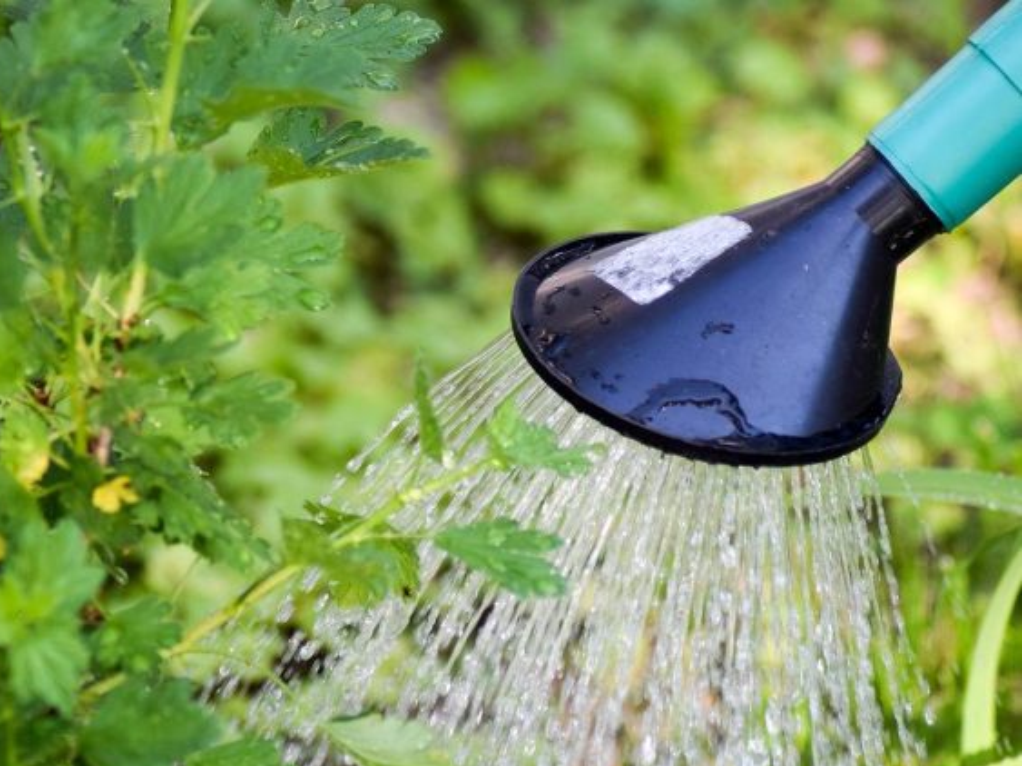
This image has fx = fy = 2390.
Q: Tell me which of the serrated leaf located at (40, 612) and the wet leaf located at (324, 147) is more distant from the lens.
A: wet leaf
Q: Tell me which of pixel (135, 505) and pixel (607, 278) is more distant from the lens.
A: pixel (607, 278)
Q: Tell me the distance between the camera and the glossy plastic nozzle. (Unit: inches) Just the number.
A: 28.3
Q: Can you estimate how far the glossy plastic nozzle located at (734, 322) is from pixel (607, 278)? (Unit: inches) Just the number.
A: 1.9
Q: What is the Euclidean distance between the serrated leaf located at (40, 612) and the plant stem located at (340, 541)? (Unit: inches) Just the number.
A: 3.8
